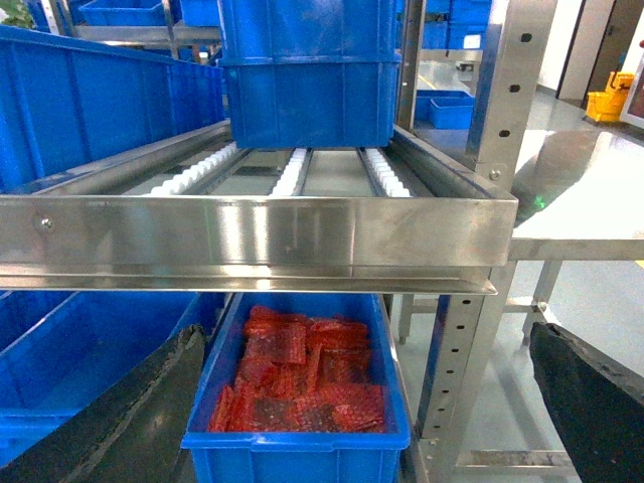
Roughly how much farther back than pixel (607, 363) is pixel (179, 125)? (in centimetres) Use a full sentence.
From the camera, pixel (179, 125) is more distant than pixel (607, 363) by 77.4 centimeters.

What's the depth to pixel (180, 366)? (in centimetres) Use a full sentence.
In camera coordinates, pixel (180, 366) has a depth of 8.4 centimeters.

Where along the depth axis is pixel (505, 133), counting from the camera? (in centimetres) Use a full sentence.
Pixel (505, 133) has a depth from the camera of 47.0 centimeters.

